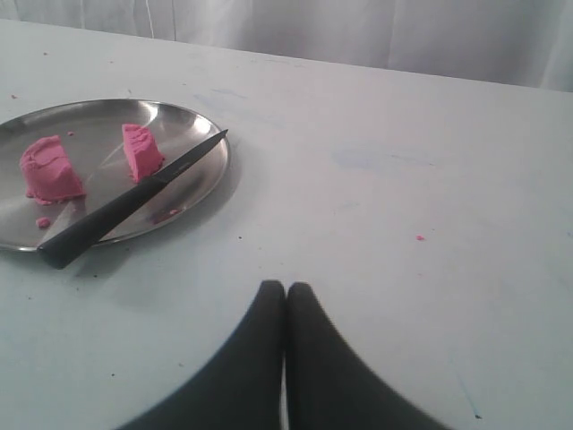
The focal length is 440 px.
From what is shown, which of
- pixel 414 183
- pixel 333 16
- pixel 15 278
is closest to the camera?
pixel 15 278

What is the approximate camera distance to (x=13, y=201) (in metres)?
0.410

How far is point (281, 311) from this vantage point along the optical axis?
0.091 m

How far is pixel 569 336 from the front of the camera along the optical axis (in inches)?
11.73

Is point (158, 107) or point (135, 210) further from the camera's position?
point (158, 107)

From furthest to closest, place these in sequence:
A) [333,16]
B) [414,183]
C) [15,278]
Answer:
1. [333,16]
2. [414,183]
3. [15,278]

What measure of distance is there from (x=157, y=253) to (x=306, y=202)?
0.143m

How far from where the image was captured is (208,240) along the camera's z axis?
1.228 feet

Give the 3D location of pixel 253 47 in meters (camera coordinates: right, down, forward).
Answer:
(-0.057, -0.265, 0.794)

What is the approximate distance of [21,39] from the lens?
2.702ft

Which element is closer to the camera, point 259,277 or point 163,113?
point 259,277

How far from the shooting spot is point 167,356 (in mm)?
284

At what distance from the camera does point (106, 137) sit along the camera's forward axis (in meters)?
0.508

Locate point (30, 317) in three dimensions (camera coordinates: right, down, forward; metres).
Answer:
(-0.177, 0.085, 0.309)

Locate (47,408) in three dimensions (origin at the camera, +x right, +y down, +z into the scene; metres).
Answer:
(-0.137, 0.122, 0.256)

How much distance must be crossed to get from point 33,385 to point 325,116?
1.394 ft

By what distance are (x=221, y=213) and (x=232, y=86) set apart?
1.013ft

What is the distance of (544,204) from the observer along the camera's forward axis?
417 mm

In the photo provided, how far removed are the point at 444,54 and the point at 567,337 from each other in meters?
0.518

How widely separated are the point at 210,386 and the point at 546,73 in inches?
29.85

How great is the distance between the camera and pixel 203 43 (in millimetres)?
822

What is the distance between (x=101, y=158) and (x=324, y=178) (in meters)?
0.238
